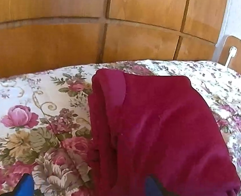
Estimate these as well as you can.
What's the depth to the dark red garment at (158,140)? The distance from the camera to the dark red garment at (158,140) is 19.4 cm.
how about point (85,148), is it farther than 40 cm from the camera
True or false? False
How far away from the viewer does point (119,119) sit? The z-distance from the camera to point (119,119) is 20.5 cm.
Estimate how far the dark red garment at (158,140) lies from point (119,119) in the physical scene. The distance from point (119,119) to the dark red garment at (158,140) is 5.2 cm.
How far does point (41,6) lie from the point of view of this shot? In this image, the depth of point (41,6) is roughly 40.4 cm.
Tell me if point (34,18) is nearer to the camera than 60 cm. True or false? True
